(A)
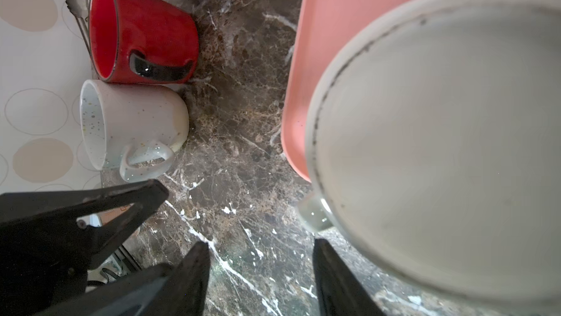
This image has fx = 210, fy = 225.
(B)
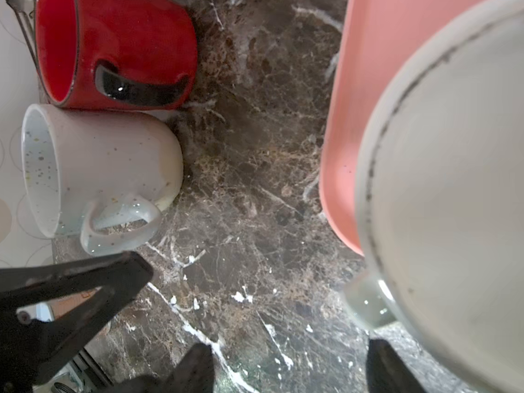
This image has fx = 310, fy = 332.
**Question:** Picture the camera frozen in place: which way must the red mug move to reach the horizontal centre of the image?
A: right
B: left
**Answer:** A

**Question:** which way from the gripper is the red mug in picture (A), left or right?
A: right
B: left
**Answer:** B

